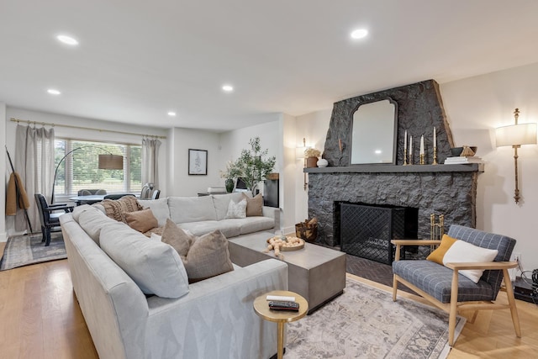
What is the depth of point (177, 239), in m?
1.677
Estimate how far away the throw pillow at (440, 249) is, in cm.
240.8
